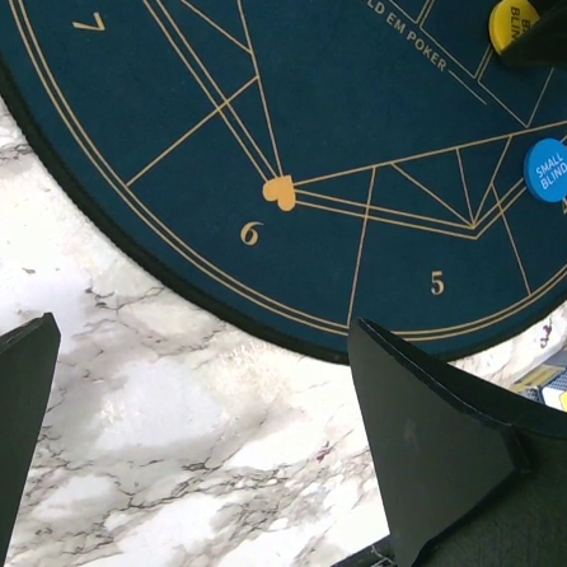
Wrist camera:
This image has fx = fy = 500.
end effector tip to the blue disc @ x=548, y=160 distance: 37.0 cm
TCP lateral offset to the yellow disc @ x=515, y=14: 22.8 cm to the right
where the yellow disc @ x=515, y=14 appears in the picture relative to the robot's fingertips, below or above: above
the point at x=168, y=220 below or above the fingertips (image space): above
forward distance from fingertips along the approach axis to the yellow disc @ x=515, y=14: 30.5 cm
